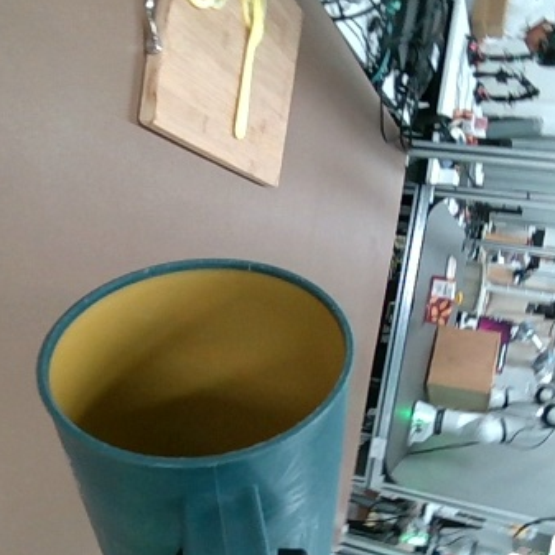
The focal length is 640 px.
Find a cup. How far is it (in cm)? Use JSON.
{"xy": [193, 377], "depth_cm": 21.8}
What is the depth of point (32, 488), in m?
0.534
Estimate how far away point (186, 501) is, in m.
0.140
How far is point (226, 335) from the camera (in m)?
0.211
